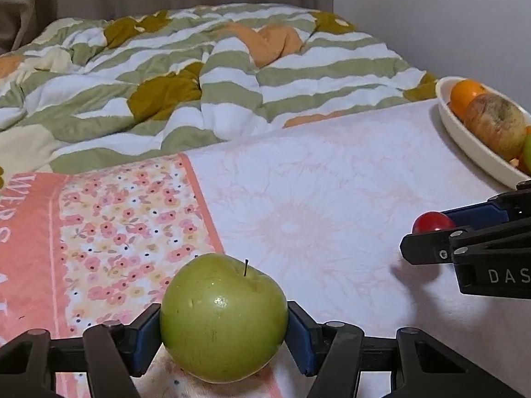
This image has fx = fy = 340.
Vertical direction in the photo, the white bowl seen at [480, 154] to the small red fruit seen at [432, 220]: down.
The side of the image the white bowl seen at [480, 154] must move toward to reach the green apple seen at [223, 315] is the left.
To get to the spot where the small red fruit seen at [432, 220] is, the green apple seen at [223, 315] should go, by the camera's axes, 126 mm to the right, 37 mm up and 60 mm forward.
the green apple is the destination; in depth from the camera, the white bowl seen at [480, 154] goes closer
